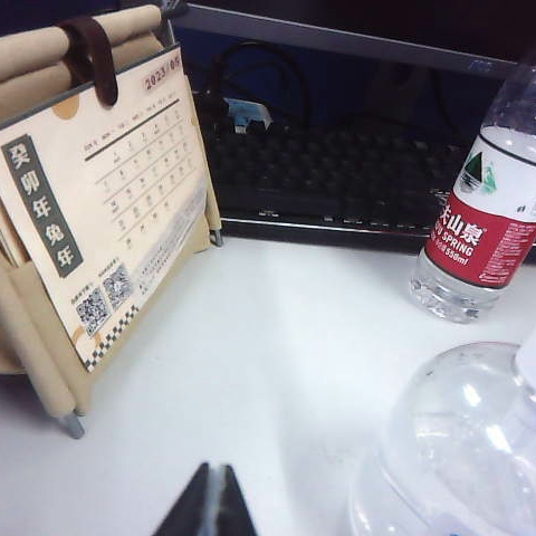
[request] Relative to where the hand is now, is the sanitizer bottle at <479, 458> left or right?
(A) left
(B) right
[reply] B
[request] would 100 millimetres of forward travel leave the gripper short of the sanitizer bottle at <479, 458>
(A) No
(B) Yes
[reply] A
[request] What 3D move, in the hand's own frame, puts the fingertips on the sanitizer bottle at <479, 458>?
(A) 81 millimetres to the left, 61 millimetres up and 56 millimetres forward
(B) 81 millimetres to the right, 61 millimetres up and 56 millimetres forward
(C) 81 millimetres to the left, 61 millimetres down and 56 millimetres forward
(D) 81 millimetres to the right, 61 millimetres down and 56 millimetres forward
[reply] D
